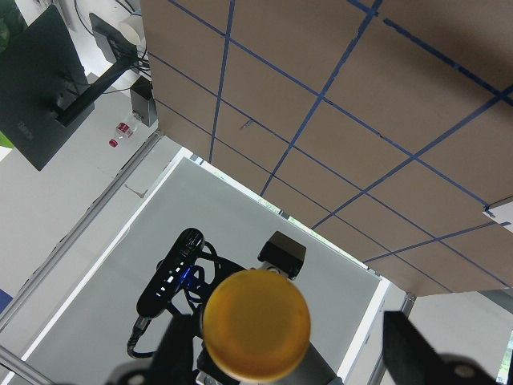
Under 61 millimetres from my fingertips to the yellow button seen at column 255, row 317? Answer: yes
